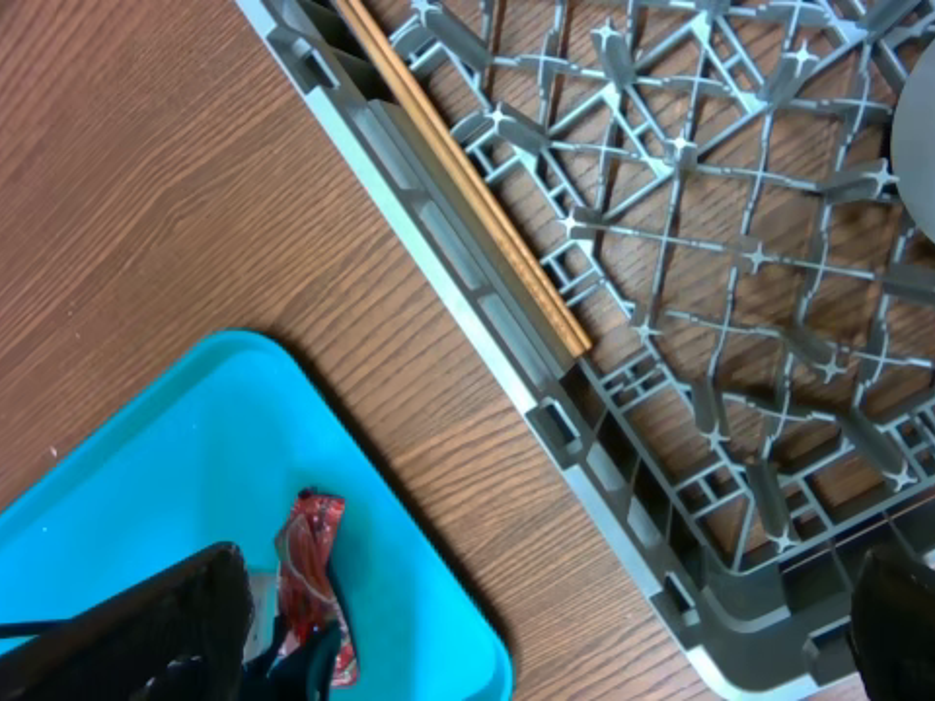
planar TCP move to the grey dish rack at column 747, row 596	right by 10.0 cm, down by 17.9 cm
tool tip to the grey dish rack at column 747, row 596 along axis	17.0 cm
